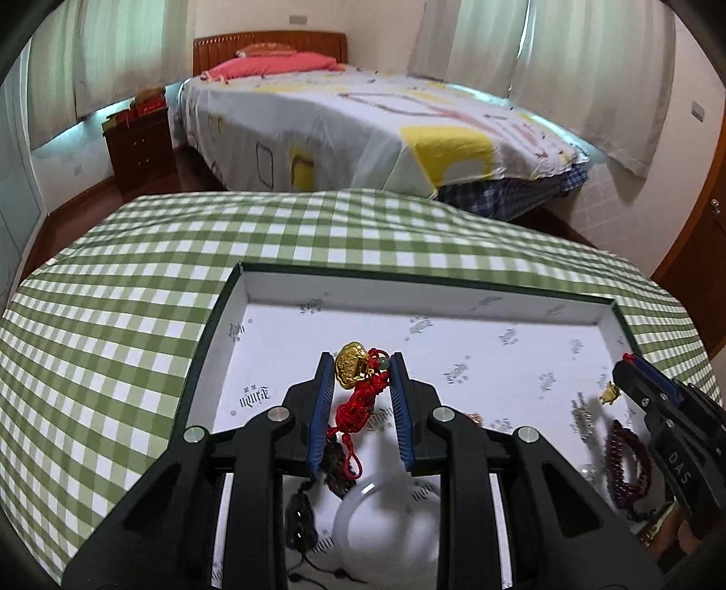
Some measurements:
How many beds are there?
One bed
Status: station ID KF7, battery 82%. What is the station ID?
The station ID is KF7.
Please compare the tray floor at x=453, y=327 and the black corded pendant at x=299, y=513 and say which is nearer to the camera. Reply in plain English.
Depth-wise, of the tray floor at x=453, y=327 and the black corded pendant at x=299, y=513, the nearer is the black corded pendant.
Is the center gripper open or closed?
The center gripper is partly closed, with its jaws around an item.
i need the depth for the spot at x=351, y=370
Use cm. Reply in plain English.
From where the picture was taken, the spot at x=351, y=370 is about 12.2 cm away.
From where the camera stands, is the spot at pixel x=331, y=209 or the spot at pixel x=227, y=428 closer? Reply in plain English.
Of the two, the spot at pixel x=331, y=209 and the spot at pixel x=227, y=428, the one nearest the camera is the spot at pixel x=227, y=428.
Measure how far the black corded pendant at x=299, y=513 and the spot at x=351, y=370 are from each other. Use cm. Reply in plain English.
Measured point to point, the black corded pendant at x=299, y=513 and the spot at x=351, y=370 are 7.5 cm apart.
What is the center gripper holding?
It is holding a gold ornament with a red knotted cord.
